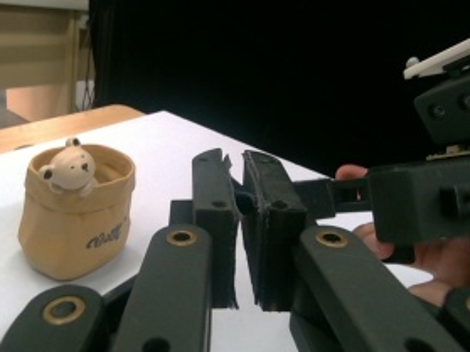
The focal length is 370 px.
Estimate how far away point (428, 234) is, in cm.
10.4
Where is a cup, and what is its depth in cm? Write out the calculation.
Pixel: (76, 224)
Opposite edges: (23, 203), (129, 217)
Size in the image = sqrt((129 - 23)^2 + (217 - 203)^2) = 107 px
Real size ≈ 7.5 cm
Distance from the camera = focal length * real size / size in the image = 370 * 7.5 / 107 = 25.9 cm
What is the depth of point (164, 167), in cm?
45.7
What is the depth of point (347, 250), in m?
0.07
